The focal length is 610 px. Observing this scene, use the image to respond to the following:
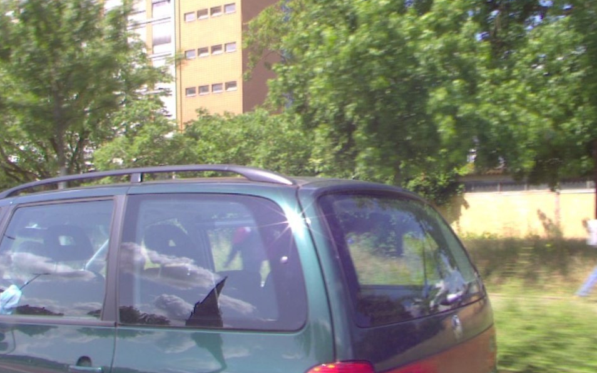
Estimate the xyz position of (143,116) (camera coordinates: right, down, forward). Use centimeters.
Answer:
(-476, -205, 1926)

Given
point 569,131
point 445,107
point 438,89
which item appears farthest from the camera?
point 569,131

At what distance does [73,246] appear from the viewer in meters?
3.33

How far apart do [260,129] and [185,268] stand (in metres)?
17.6

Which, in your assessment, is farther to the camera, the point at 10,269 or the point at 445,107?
the point at 445,107

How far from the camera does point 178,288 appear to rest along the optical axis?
230cm

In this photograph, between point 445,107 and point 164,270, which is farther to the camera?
point 445,107

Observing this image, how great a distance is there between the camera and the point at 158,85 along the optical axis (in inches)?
337

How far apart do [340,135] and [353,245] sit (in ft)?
35.7

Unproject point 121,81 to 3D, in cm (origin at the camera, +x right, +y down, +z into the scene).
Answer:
(-229, -131, 816)

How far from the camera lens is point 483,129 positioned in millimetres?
12151

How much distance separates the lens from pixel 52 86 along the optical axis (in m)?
8.02

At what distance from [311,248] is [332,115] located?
917 centimetres

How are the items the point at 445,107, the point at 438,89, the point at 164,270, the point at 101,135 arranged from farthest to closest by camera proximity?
1. the point at 101,135
2. the point at 438,89
3. the point at 445,107
4. the point at 164,270

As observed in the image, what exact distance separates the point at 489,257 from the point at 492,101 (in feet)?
33.2

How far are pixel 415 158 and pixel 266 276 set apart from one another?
895 cm

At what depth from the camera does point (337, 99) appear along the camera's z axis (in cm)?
981

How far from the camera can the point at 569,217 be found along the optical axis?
22.6 metres

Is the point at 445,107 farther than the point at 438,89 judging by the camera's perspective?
No

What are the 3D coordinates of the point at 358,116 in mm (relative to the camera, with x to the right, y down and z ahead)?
(1198, -1315, 12258)

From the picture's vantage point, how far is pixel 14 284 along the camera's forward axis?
2.84 m

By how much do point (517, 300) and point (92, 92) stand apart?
6569 mm

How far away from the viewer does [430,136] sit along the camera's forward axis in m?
10.6
